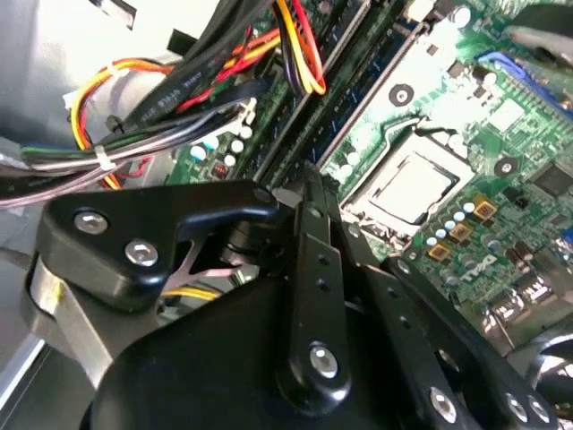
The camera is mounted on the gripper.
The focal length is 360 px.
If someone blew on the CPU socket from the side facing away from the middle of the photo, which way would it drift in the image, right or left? left
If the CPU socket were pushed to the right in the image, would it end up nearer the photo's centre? no
